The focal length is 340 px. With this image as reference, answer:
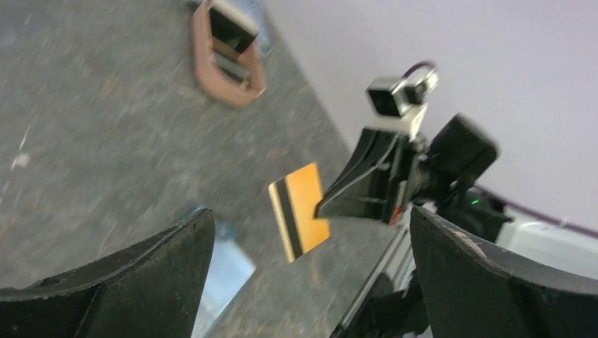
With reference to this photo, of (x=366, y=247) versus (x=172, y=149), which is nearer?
(x=172, y=149)

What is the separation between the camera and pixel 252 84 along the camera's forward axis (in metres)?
0.562

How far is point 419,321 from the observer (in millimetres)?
460

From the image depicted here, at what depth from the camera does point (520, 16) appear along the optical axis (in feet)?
1.931

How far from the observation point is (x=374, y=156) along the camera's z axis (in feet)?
1.180

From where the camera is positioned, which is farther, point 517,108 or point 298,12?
point 298,12

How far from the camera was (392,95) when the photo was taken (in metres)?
0.360

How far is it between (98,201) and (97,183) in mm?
19

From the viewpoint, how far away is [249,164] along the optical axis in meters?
0.500

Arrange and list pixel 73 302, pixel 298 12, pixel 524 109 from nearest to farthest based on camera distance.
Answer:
pixel 73 302, pixel 524 109, pixel 298 12

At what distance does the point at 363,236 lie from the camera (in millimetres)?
640

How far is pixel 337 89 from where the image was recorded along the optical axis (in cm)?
79.1

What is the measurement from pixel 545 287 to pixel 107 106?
16.36 inches

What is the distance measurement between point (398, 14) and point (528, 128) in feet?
1.124

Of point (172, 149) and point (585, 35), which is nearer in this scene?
point (172, 149)

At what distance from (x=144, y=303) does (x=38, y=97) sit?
332 mm

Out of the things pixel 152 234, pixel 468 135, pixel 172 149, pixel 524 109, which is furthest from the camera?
pixel 524 109

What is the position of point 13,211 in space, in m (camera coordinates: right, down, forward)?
(-0.222, 0.033, 0.273)

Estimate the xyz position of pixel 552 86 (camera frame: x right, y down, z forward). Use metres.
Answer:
(0.459, -0.149, 0.588)

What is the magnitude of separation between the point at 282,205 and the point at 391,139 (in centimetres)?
13.7

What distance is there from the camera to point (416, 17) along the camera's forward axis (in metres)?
0.677

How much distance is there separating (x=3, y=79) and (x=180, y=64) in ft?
0.701

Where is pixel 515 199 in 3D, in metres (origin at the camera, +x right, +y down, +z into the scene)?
(0.442, 0.062, 0.665)
